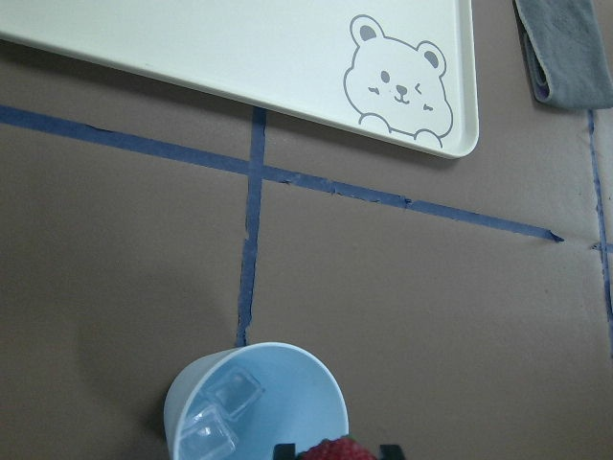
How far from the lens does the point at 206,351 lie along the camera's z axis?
0.846ft

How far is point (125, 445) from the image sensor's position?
22.9 cm

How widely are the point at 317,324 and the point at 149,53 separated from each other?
0.200 m

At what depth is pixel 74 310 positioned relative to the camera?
23.0 cm

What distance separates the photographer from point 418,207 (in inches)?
13.97

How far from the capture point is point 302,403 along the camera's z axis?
0.729 feet

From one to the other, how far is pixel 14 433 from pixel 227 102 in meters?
0.217

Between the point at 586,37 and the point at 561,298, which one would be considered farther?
the point at 586,37

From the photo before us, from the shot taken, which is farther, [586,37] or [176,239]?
[586,37]

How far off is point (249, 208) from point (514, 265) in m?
0.252

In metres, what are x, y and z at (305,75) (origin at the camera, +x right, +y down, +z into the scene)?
(-0.001, -0.114, 0.323)

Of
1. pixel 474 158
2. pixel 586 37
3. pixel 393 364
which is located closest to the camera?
pixel 393 364

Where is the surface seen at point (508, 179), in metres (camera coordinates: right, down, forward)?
(0.187, -0.049, 0.414)

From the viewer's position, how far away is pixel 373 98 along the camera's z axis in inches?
13.80

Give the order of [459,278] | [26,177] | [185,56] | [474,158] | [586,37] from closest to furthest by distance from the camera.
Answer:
[26,177] < [185,56] < [459,278] < [474,158] < [586,37]

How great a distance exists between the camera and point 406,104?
1.202 feet

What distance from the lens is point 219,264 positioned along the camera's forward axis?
0.886 ft

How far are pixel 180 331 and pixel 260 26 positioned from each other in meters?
0.213

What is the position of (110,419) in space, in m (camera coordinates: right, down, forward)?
(-0.101, 0.096, 0.228)

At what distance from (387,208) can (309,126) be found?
8.5 centimetres

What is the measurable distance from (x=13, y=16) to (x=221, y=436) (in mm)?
253

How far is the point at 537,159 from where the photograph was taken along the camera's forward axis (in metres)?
0.440

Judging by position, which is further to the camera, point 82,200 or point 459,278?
point 459,278
